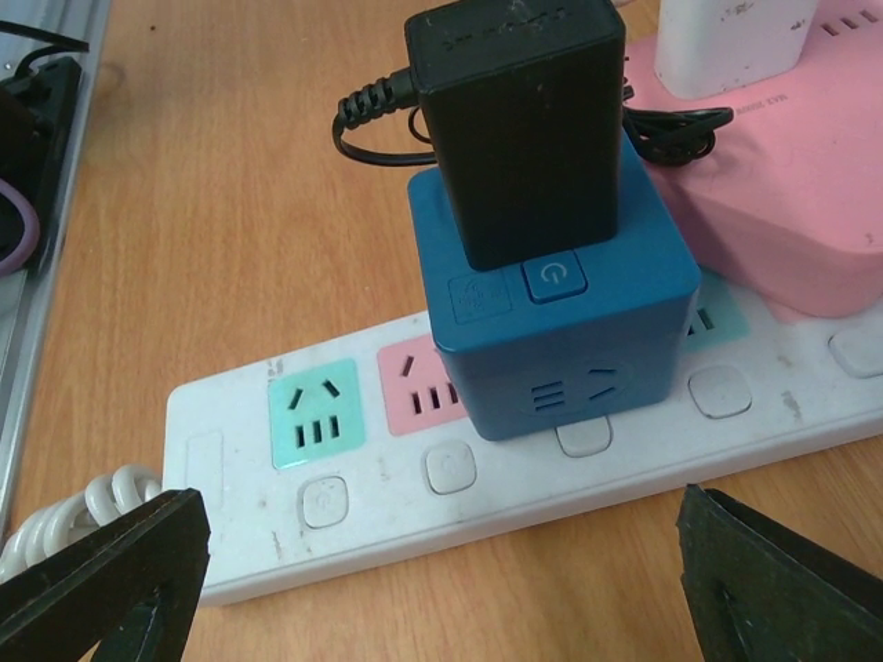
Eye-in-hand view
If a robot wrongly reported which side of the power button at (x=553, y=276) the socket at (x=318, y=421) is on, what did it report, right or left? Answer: Right.
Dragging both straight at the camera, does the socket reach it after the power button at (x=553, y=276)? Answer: Yes.
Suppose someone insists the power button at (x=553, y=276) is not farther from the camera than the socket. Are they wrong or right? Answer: Right.
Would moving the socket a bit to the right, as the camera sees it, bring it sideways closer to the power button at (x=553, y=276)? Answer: Yes.
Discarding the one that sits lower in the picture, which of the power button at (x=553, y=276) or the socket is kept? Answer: The power button.
